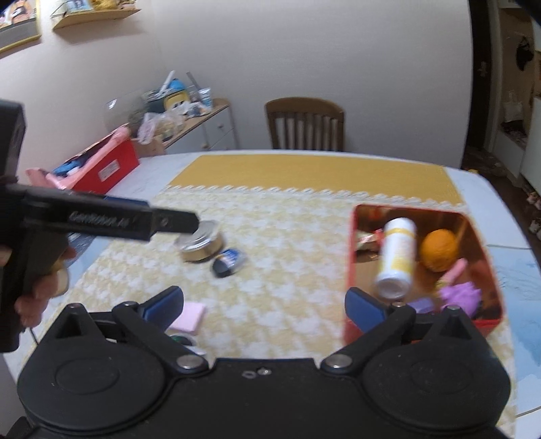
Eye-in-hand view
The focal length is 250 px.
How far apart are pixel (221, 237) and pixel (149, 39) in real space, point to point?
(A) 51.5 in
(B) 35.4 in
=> A
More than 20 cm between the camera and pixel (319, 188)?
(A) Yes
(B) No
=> A
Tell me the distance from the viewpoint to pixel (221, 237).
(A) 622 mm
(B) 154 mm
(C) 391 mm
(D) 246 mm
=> C
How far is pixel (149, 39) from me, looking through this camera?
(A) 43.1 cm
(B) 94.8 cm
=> B
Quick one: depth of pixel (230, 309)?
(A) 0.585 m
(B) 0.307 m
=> B
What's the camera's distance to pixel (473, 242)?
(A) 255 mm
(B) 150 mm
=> A
